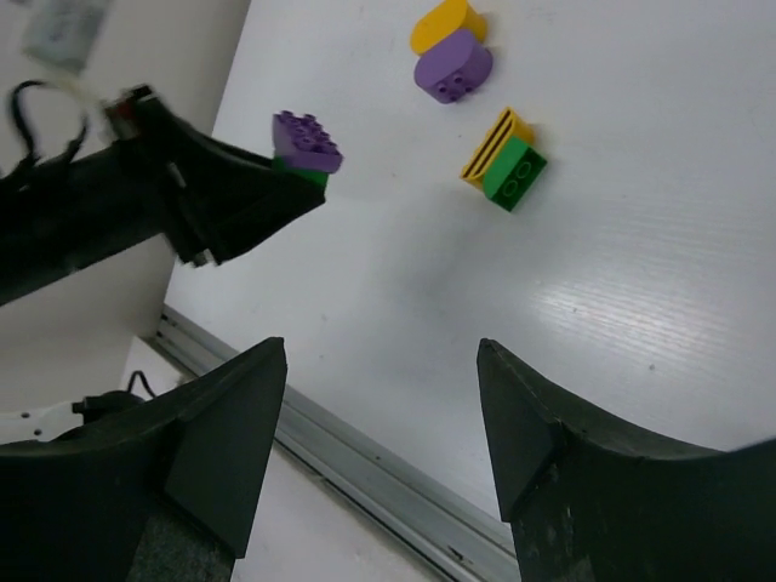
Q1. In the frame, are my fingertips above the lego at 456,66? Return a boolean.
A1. False.

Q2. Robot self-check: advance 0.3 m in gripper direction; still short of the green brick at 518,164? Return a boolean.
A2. False

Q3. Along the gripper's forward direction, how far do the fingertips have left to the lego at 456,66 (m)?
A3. 0.311 m.

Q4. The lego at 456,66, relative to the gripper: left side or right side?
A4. Right.

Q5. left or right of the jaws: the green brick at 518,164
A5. Right.

